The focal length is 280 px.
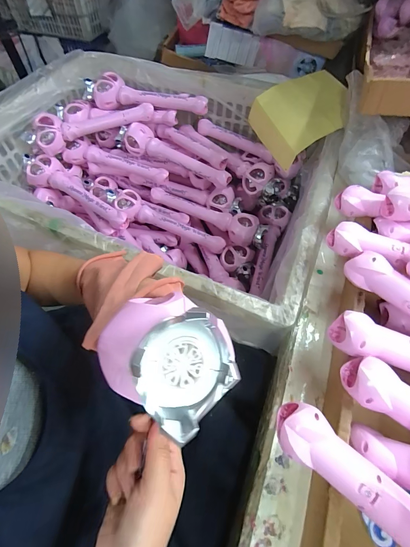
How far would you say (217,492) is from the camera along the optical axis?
450 mm

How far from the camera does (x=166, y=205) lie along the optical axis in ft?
2.735

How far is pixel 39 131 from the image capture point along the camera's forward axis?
69.8 cm

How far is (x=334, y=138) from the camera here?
0.614 meters

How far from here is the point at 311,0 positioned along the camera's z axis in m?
0.569

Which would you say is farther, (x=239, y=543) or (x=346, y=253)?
(x=346, y=253)

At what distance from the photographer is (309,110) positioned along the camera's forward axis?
0.662m

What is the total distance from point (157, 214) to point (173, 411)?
66.0 cm

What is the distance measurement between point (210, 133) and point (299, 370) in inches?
27.92

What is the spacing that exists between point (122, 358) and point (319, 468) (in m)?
0.211

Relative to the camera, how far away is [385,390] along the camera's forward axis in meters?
0.314

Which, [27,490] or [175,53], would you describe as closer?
[27,490]

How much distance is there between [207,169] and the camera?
755 mm

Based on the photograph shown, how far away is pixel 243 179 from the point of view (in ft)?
2.584

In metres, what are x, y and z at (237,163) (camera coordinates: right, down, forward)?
(0.091, -0.327, 0.791)

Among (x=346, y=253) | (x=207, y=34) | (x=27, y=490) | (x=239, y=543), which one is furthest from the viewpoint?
(x=207, y=34)

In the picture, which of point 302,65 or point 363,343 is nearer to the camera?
point 363,343

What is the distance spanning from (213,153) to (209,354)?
27.12 inches

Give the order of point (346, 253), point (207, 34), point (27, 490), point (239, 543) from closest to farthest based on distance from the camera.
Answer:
point (27, 490) → point (239, 543) → point (346, 253) → point (207, 34)

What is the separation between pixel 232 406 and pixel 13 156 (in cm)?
82.4

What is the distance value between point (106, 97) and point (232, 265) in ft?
1.991

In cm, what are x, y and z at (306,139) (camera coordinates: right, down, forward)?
(23.5, -32.3, 64.6)

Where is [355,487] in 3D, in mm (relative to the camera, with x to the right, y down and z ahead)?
(126, 176, 281)
